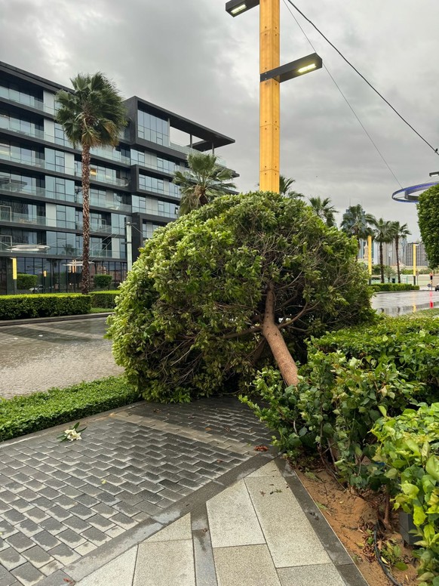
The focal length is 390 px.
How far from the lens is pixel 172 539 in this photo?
8.61 ft

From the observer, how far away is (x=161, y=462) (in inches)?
151

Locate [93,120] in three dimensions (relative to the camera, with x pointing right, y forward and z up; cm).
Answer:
(-729, 2272, 995)

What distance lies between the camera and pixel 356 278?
612 cm

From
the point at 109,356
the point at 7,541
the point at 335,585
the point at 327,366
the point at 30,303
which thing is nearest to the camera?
the point at 335,585

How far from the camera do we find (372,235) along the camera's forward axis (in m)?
52.2

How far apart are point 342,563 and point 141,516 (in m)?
1.43

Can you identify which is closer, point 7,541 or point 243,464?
point 7,541

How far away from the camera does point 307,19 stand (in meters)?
7.00

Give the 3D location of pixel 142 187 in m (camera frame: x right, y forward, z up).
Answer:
(-8.78, 44.69, 11.94)

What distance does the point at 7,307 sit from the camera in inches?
729

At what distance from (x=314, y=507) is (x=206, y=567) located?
100 cm

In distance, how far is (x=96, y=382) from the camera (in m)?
6.81

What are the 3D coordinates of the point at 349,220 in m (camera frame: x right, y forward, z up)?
(17.49, 52.91, 9.68)

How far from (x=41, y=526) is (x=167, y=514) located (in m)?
0.89

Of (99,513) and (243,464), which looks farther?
(243,464)

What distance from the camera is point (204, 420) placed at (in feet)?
16.6

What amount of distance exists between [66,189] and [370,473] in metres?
40.1

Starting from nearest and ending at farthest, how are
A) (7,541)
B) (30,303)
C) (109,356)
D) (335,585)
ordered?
(335,585) → (7,541) → (109,356) → (30,303)

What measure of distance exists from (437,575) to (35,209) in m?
39.5

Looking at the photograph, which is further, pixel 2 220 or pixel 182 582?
pixel 2 220

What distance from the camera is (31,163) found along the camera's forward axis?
1377 inches

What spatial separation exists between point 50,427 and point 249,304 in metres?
2.93
